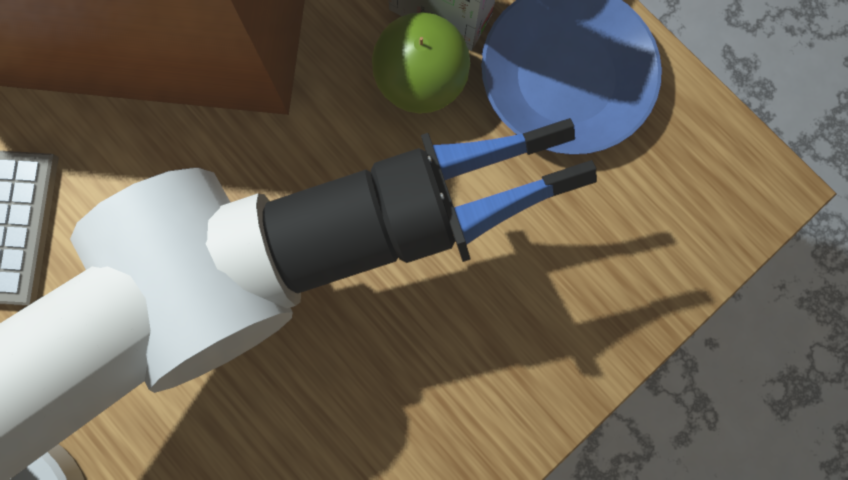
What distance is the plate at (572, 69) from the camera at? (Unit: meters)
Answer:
0.659
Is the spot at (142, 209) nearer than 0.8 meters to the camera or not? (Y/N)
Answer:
Y.
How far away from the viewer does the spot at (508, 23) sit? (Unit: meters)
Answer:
0.650
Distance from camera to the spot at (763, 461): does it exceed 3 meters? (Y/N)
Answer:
N.
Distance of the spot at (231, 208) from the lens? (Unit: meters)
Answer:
0.494
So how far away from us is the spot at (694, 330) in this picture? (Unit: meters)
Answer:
0.624
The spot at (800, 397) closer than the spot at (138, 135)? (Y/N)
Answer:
N.
